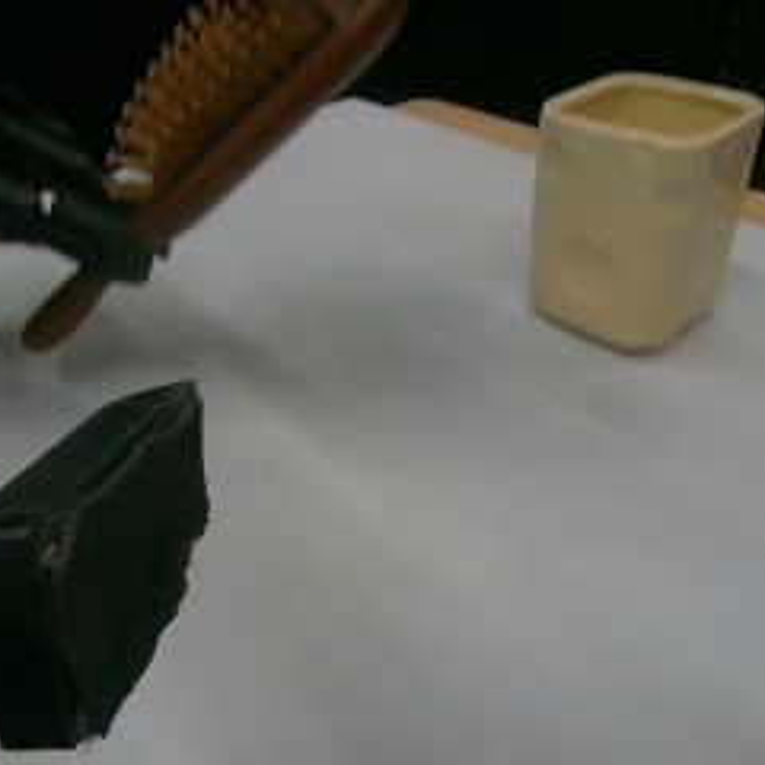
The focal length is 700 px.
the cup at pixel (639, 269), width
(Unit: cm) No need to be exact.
Roughly 10 centimeters.
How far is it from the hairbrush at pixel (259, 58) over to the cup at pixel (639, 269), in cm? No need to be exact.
I'd say 18 centimeters.
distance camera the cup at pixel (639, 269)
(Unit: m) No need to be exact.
Approximately 0.31 meters.
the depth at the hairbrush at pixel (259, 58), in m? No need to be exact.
The depth is 0.23 meters.
